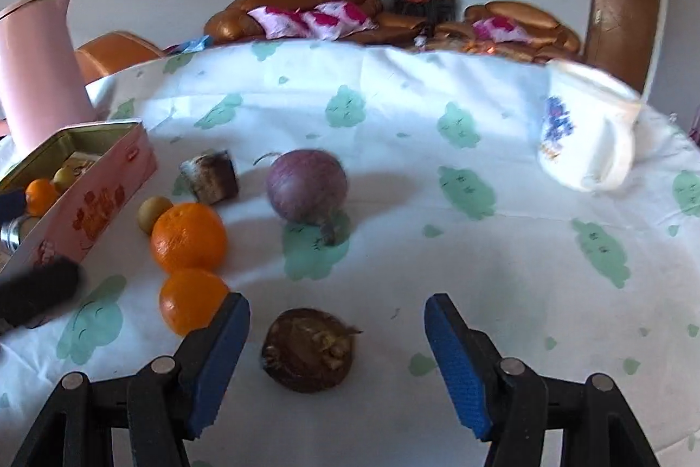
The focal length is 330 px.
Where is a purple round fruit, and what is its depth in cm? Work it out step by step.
Pixel: (307, 186)
Opposite edges: (265, 182), (345, 202)
Apparent size = sqrt((345 - 265)**2 + (202 - 182)**2) = 82 px
Real size ~ 5.1 cm
Distance = focal length * real size / apparent size = 330 * 5.1 / 82 = 20.5 cm
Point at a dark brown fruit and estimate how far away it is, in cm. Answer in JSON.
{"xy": [310, 349], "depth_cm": 12.7}
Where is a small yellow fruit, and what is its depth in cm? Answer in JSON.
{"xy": [64, 176], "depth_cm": 24.8}
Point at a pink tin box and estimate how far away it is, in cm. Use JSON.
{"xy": [114, 186], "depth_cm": 22.9}
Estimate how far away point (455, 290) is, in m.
0.172
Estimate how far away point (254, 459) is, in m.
0.107
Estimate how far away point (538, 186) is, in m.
0.246
